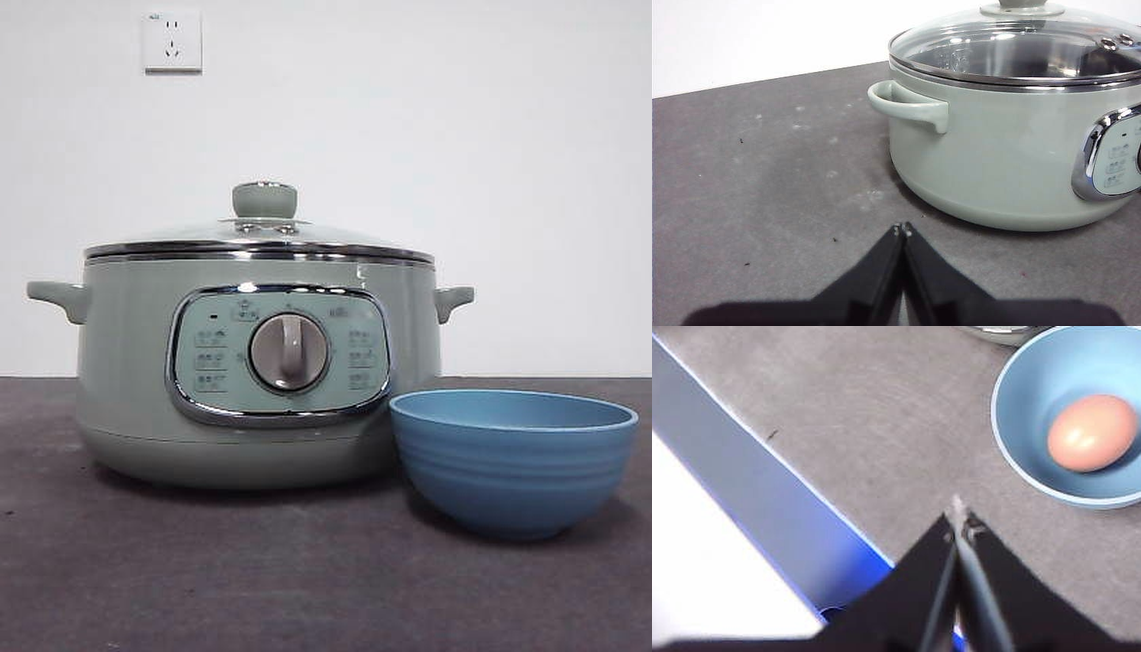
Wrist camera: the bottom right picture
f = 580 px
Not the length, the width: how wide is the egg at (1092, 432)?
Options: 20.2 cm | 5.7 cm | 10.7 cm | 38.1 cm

5.7 cm

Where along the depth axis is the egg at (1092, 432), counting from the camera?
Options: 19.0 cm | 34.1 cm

34.1 cm

